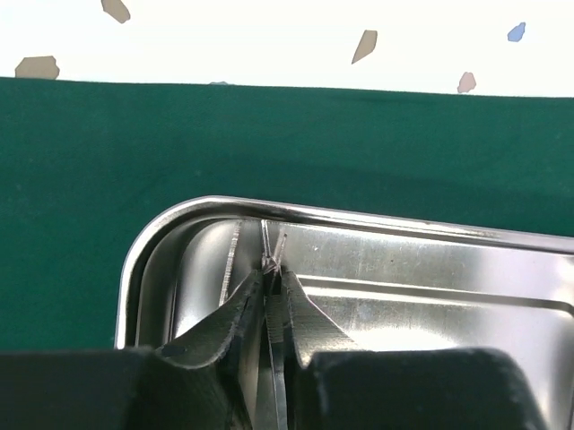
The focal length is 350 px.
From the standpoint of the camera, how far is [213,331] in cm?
8.4

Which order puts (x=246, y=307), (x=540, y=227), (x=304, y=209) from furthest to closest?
(x=540, y=227) > (x=304, y=209) > (x=246, y=307)

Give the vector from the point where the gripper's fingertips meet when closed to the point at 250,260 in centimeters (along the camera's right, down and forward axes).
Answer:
(-1.0, -0.6, 0.4)

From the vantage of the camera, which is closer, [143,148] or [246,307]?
[246,307]

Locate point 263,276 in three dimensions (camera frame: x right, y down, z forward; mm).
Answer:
(-12, 23, 138)

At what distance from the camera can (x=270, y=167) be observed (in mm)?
153

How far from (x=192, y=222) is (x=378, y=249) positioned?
8.2cm

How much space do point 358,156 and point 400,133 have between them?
0.023 meters

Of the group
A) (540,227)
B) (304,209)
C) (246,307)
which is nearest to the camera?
(246,307)

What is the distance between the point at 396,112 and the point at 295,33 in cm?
5.7

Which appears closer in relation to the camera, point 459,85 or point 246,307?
point 246,307

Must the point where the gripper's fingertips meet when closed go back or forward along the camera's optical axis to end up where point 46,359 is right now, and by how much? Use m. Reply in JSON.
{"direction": "back", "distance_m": 0.115}

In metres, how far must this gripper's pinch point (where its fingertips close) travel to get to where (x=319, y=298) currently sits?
0.024

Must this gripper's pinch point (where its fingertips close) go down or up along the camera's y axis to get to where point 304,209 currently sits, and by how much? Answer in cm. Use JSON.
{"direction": "up", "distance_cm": 2.8}

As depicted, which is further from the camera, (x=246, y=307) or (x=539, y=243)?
(x=539, y=243)

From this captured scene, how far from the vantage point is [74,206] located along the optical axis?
145 mm

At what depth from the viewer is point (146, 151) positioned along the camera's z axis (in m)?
0.148

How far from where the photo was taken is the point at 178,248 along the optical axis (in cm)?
14.8

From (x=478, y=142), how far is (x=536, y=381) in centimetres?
11.9

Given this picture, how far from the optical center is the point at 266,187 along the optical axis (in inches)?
6.04

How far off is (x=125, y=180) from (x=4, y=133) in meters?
0.051

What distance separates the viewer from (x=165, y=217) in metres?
0.139

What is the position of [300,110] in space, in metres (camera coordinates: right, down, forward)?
(0.004, -0.047, 0.154)

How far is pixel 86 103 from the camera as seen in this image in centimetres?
14.5

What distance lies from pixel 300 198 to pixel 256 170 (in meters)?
0.023

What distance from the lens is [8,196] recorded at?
0.468 feet

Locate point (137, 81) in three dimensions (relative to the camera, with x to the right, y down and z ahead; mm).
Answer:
(-66, -58, 148)
